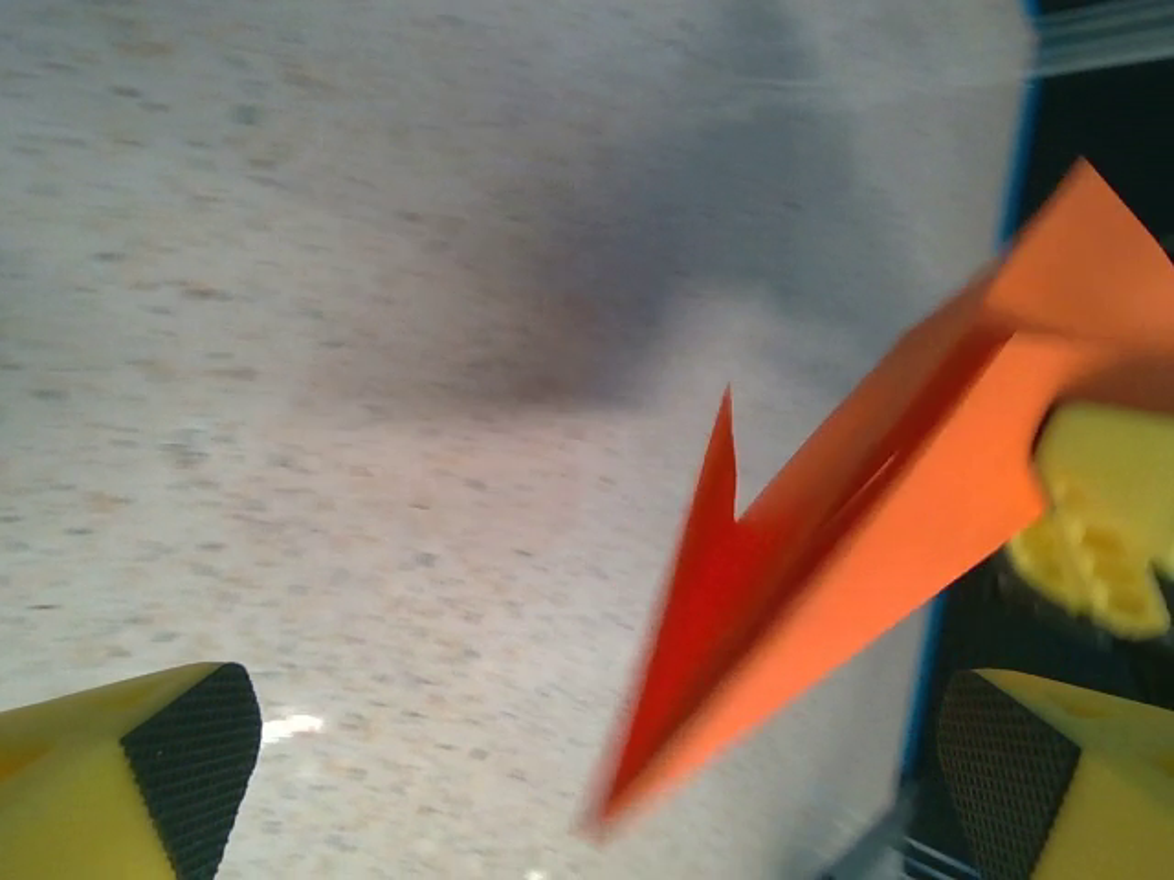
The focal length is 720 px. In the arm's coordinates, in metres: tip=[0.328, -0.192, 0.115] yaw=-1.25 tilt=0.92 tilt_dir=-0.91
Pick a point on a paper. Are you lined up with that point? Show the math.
Paper: at (863, 532)
Going straight down, the gripper lands at: (234, 531)
Gap right in the image ≈ 0.073 m
Gap up in the image ≈ 0.005 m
Image right, in the arm's axes = (cos(yaw), sin(yaw)) = (cos(-1.25), sin(-1.25)) = (0.315, -0.949)
Image up, in the arm's axes = (-sin(yaw), cos(yaw)) = (0.949, 0.315)
Move = gap right · image right + gap up · image up = 0.073 · (0.315, -0.949) + 0.005 · (0.949, 0.315) = (0.028, -0.068) m
New position = tip + move = (0.328, -0.192) + (0.028, -0.068) = (0.356, -0.260) m
Distance to move = √(0.028² + (-0.068)²) = 0.074 m
Lined up (within 0.02 m)? 0.074 ≥ 0.02, so no
